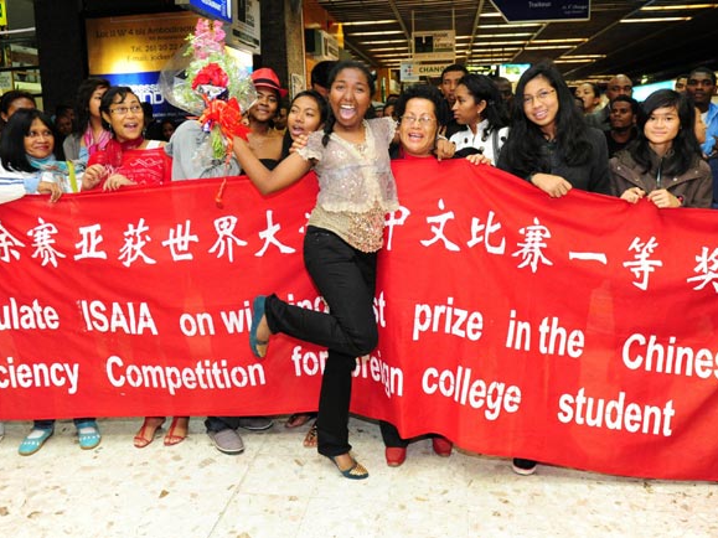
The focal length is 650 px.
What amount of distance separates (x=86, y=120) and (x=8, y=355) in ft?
4.21

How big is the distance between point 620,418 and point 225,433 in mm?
1791

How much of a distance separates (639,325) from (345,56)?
13.8 m

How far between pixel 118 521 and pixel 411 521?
1.13 m

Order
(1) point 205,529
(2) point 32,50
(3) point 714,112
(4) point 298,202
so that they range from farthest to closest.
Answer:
(2) point 32,50 > (3) point 714,112 > (4) point 298,202 > (1) point 205,529

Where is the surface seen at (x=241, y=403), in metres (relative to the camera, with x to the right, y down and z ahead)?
(-0.57, 0.65, 3.14)

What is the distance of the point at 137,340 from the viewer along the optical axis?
313 centimetres

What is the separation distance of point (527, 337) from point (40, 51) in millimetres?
7945

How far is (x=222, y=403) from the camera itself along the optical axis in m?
3.14

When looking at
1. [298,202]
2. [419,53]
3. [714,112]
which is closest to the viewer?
[298,202]

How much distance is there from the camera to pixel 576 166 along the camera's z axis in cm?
279

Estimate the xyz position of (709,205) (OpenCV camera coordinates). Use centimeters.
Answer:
(152, -28, 282)

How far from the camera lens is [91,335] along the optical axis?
3141 millimetres

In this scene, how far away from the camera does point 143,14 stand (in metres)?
8.46

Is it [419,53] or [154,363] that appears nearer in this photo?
[154,363]

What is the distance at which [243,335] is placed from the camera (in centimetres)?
309

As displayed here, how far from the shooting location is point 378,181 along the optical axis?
268 cm

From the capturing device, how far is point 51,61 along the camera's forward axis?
832 centimetres

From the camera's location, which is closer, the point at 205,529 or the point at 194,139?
the point at 205,529

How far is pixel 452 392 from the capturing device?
9.36 ft

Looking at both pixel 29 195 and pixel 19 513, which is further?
pixel 29 195

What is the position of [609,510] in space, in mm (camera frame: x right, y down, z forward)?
(973, 937, 2523)

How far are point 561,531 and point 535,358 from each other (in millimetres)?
684
